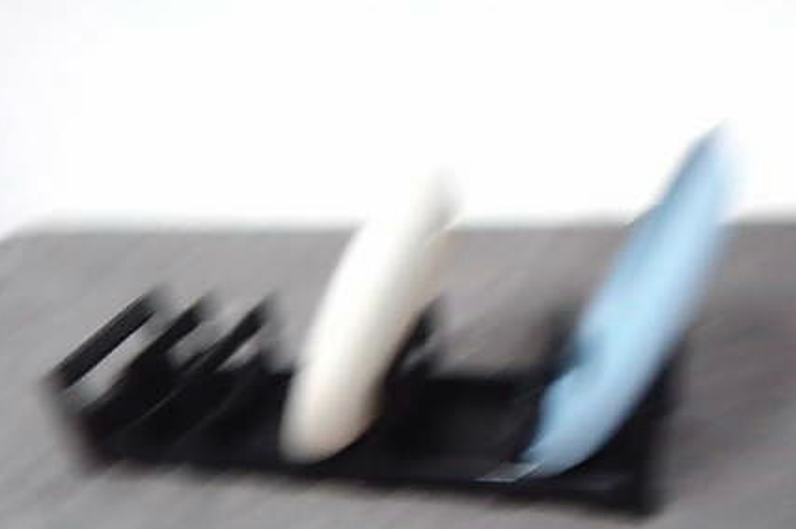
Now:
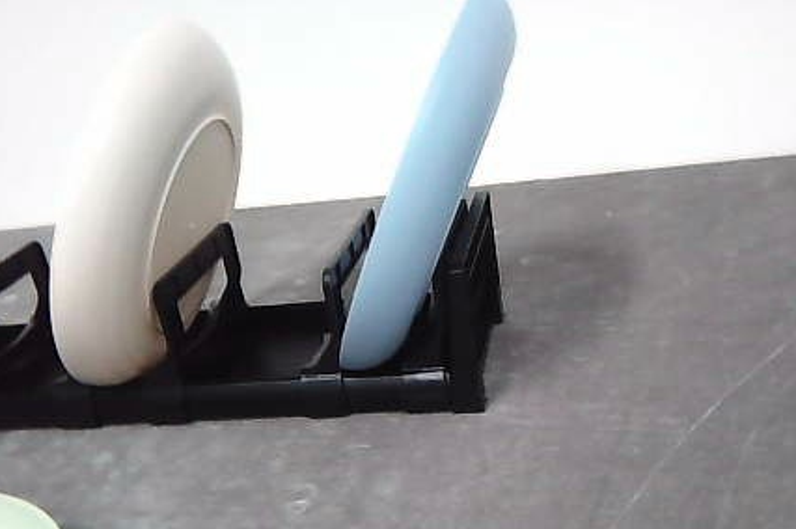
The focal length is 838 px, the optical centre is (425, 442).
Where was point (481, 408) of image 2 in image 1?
[656, 513]
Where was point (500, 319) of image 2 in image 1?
[678, 408]
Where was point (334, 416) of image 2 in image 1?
[518, 502]
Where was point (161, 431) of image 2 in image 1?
[365, 496]
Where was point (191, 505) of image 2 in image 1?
out of view
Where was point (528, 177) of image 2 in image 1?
hidden
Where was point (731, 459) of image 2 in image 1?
out of view
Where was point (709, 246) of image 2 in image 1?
out of view
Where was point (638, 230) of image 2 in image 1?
out of view
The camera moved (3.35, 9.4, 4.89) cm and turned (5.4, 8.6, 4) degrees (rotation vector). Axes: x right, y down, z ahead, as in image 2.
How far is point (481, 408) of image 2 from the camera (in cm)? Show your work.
In image 1: (656, 513)
Lens distortion: small
With the camera's turn undone = (656, 513) rotated by (-5.4, -8.6, -4) degrees = (534, 578)
Parallax in y = 578 − 408 = 170 px
Pixels from centre = 578 − 442 = 136 px
Depth = (focal length × move down − pixels from centre × move ahead) / parallax = (838 × 9.4 − 136 × 4.89) / 170 = (7877.2 − 665.04) / 170 = 7212.16 / 170 = 42.4 cm
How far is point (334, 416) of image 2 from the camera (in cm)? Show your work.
In image 1: (518, 502)
Lens distortion: small
With the camera's turn undone = (518, 502) rotated by (-5.4, -8.6, -4) degrees = (399, 579)
Parallax in y = 579 − 416 = 163 px
Pixels from centre = 579 − 442 = 137 px
Depth = (focal length × move down − pixels from centre × move ahead) / parallax = (838 × 9.4 − 137 × 4.89) / 163 = (7877.2 − 669.93) / 163 = 7207.27 / 163 = 44.2 cm
